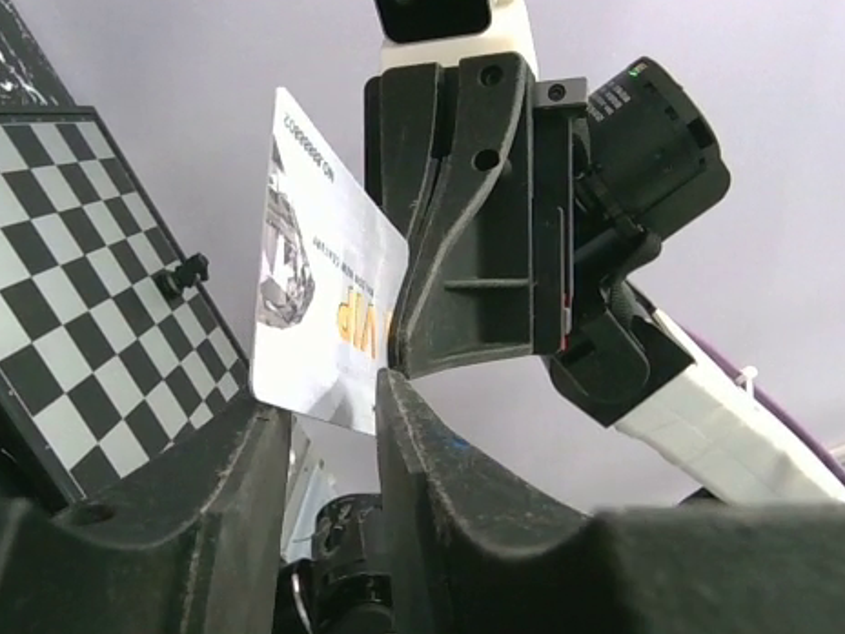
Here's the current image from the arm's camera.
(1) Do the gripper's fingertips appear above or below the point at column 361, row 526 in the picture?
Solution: above
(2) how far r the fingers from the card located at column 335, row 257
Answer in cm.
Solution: about 2.7cm
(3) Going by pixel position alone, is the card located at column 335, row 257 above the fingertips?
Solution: yes
